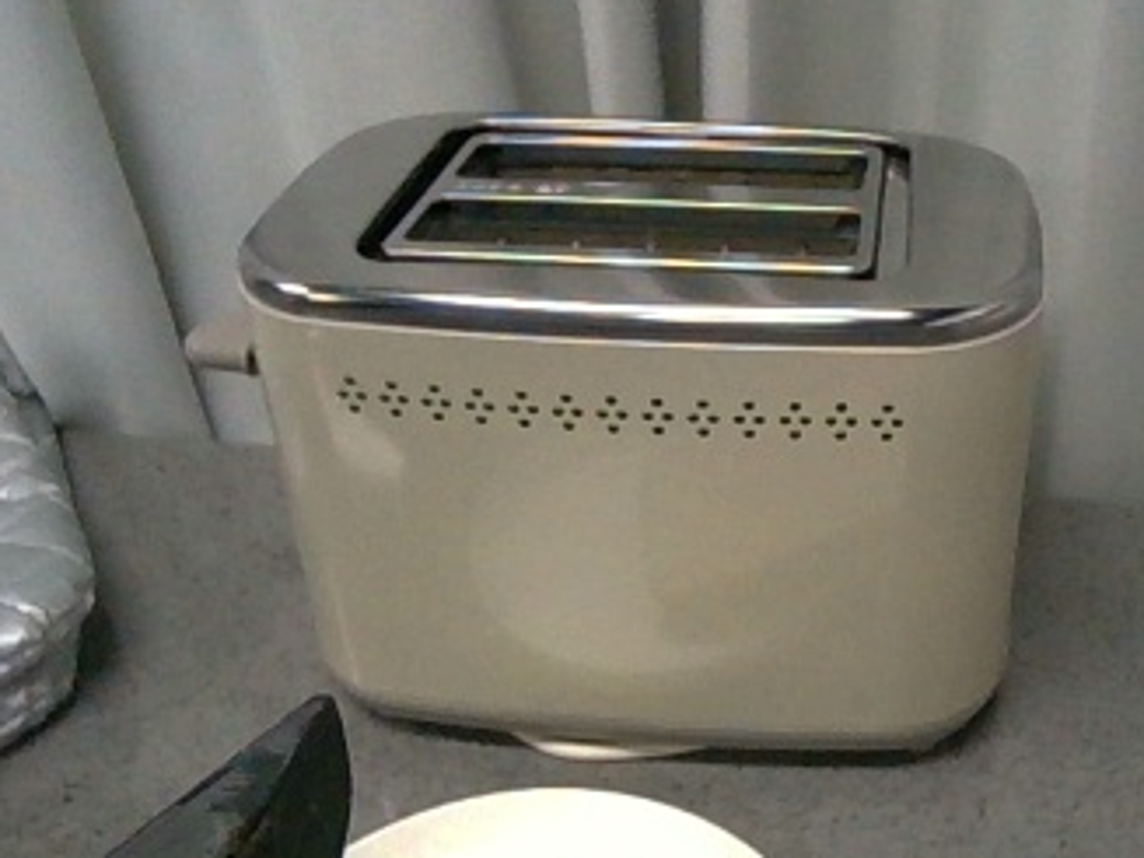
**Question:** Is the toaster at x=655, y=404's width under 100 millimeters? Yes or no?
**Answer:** No.

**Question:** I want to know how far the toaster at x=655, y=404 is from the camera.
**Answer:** 409 millimeters.

